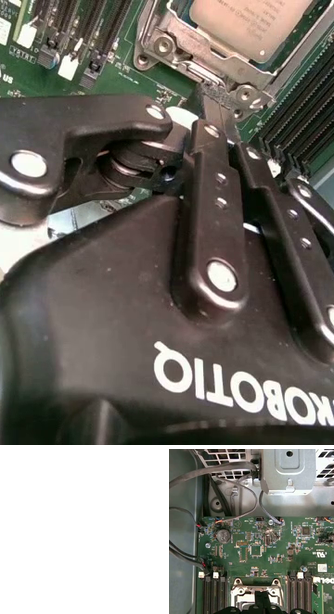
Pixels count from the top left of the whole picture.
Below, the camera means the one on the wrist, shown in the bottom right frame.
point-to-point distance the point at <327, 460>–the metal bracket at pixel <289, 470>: 3.1 in
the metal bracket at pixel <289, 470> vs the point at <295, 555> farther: the point at <295, 555>
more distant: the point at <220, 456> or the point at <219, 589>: the point at <219, 589>
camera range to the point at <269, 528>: 8.0 in
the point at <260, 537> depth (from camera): 7.9 in
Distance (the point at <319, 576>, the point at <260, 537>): 4.0 in
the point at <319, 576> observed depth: 7.9 in
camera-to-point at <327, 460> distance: 6.6 in
